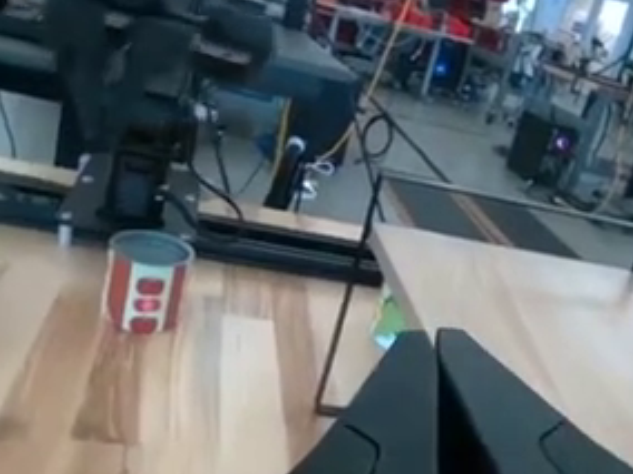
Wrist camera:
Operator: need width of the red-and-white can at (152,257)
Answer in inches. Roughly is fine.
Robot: 2in.
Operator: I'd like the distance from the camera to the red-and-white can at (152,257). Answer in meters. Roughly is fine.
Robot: 0.55m.
